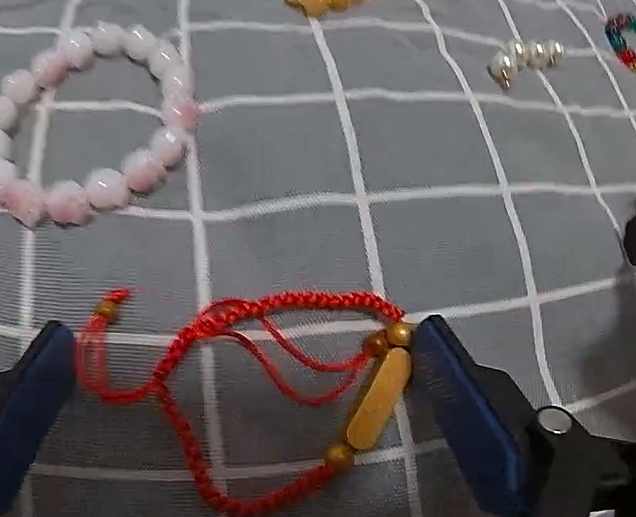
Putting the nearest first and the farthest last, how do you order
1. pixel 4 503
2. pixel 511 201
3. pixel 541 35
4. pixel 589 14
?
1. pixel 4 503
2. pixel 511 201
3. pixel 541 35
4. pixel 589 14

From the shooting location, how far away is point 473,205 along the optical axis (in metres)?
0.145

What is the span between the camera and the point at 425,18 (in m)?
0.176

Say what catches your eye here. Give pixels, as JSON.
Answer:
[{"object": "red braided cord bracelet", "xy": [286, 401]}]

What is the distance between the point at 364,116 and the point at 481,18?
0.092 meters

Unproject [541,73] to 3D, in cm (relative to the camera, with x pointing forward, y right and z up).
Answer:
(18.0, 10.0, 7.6)

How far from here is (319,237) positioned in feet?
0.441

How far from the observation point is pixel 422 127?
0.152 m

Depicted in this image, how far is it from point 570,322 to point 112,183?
14.6 cm

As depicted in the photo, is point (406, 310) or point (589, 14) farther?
point (589, 14)

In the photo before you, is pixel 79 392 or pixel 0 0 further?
pixel 0 0

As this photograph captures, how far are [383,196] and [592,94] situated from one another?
128 mm

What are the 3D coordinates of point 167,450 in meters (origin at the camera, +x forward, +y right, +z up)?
(0.107, -0.035, -0.048)

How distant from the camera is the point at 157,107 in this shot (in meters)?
0.138

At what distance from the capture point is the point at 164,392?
0.367 feet

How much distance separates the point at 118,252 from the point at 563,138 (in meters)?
0.165

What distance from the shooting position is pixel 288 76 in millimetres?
152

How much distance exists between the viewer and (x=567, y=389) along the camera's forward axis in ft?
0.425
